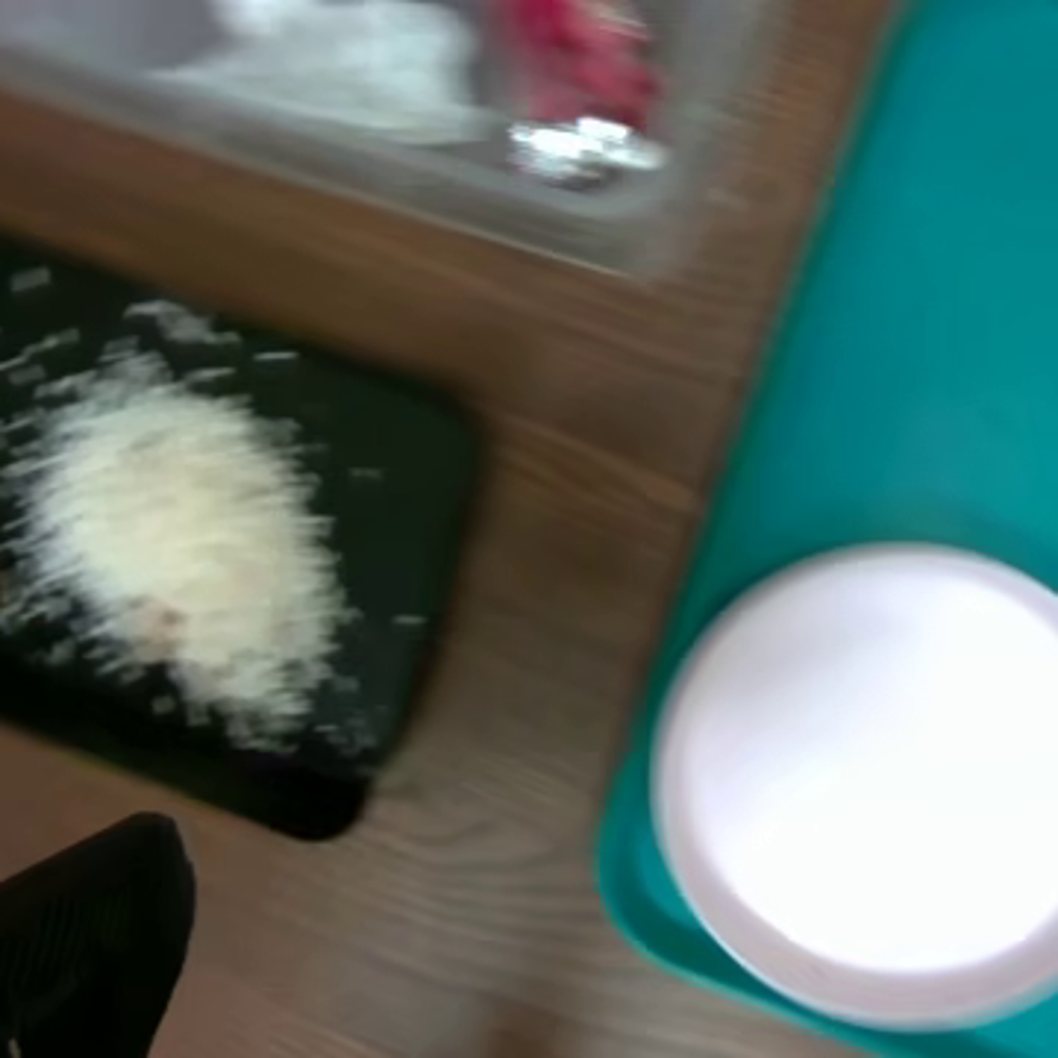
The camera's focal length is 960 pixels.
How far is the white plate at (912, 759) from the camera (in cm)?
38.5
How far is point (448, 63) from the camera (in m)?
0.354
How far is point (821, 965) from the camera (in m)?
0.389
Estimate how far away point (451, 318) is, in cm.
38.2
